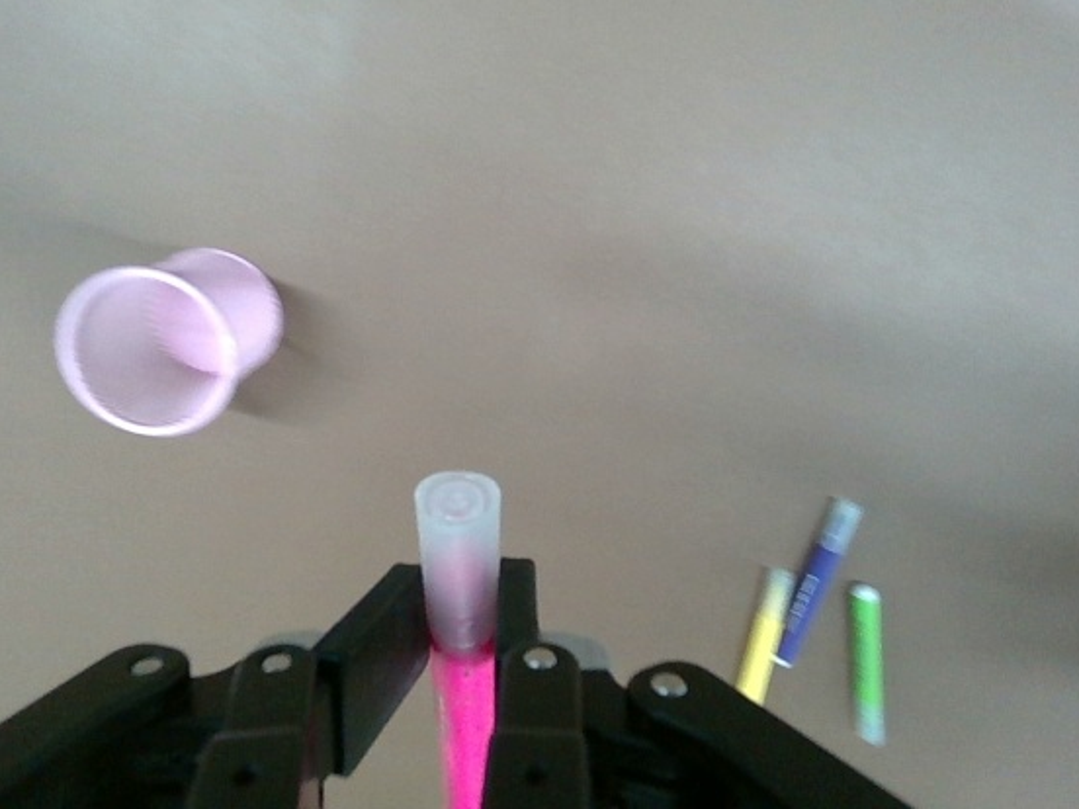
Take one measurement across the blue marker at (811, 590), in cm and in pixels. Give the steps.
Physical span ≈ 13.1 cm
Edge pixels: (781, 665), (849, 501)
Span in pixels = √((849 − 781)² + (665 − 501)²) = 178 px
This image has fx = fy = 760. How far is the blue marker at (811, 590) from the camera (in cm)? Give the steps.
Distance = focal length × physical span / span in pixels = 760 × 13.1 / 178 = 55.9 cm
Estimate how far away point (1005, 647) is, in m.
0.555
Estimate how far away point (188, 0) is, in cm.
43.5
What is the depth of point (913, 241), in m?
0.476
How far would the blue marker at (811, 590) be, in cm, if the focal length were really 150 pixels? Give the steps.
Distance = focal length × physical span / span in pixels = 150 × 13.1 / 178 = 11.0 cm
